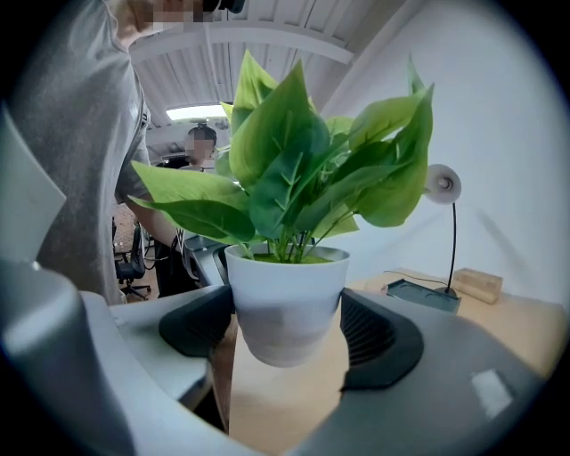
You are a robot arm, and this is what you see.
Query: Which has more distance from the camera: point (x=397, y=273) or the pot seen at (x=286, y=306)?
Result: Point (x=397, y=273)
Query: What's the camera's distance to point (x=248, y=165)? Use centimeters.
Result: 6.2 cm
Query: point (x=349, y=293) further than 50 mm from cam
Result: Yep
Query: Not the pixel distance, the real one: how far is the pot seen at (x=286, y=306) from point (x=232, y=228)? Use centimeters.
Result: 5.1 cm
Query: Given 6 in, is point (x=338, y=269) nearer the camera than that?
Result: Yep
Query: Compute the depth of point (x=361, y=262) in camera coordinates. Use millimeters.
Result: 1125 mm
